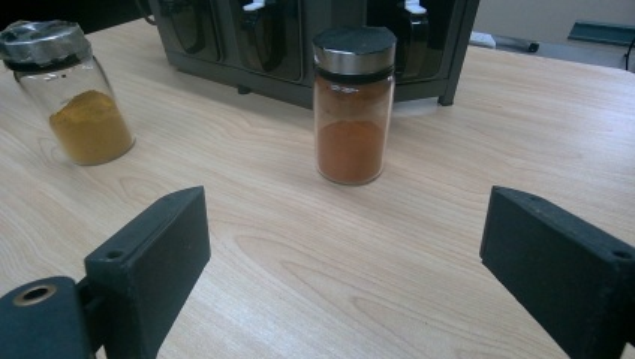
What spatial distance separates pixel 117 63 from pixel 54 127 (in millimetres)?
267

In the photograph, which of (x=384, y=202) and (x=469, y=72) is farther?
(x=469, y=72)

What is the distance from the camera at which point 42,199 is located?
260 mm

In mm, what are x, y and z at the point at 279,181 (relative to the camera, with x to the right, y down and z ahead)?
(-32, 2, 277)

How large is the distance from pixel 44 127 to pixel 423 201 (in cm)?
39.5

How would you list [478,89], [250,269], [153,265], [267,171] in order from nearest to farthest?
[153,265] < [250,269] < [267,171] < [478,89]

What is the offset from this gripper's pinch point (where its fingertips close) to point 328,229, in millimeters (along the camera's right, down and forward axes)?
(0, 29, 123)

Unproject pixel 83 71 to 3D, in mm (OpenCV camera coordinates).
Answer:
(-186, -87, 257)

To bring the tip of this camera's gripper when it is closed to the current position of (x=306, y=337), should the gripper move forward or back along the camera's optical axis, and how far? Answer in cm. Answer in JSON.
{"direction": "forward", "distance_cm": 6.6}

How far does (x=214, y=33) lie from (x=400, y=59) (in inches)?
8.28

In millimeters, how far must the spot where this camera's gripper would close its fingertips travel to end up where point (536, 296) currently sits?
60

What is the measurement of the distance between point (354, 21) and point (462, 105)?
16.6 centimetres

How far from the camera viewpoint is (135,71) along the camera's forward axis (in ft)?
1.532

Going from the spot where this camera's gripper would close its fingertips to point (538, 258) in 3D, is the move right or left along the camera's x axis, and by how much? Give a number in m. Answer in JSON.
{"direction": "right", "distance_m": 0.044}

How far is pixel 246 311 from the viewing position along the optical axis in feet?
0.623

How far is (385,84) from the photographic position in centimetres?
22.1

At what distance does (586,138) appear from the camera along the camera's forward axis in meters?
0.315

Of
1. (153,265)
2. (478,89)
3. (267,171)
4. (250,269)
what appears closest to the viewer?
(153,265)

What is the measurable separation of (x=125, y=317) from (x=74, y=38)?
0.895 ft

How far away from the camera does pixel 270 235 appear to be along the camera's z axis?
0.762ft

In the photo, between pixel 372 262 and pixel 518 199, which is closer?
pixel 518 199

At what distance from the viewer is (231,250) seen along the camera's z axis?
22.3cm

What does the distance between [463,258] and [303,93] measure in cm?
23.0

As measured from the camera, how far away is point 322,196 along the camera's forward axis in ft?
0.862

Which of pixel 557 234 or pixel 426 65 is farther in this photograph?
pixel 426 65

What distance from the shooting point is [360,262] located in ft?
0.699

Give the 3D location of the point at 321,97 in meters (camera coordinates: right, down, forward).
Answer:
(0.003, -0.059, 0.234)
